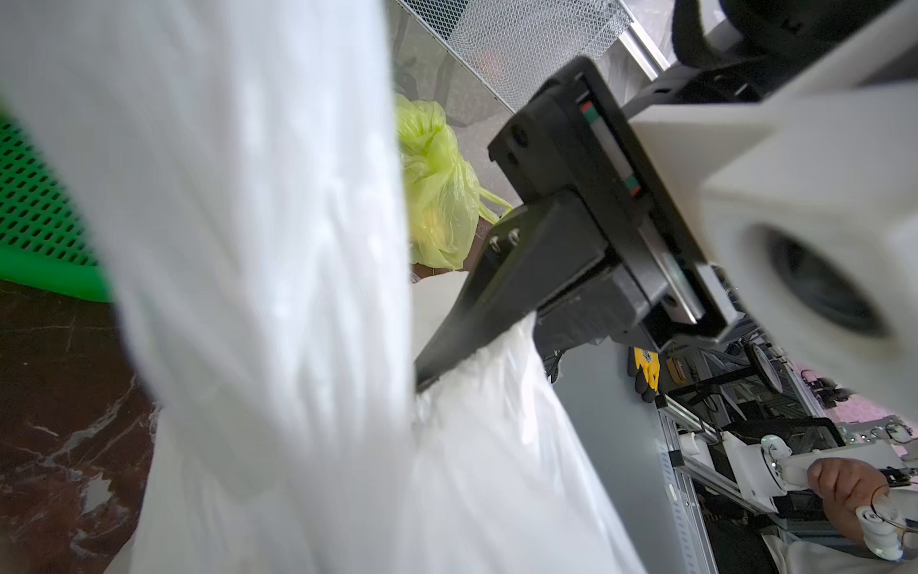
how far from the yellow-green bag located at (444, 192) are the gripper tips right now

~37.6 cm

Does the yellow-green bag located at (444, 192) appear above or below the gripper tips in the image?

above

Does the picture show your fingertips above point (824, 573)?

yes

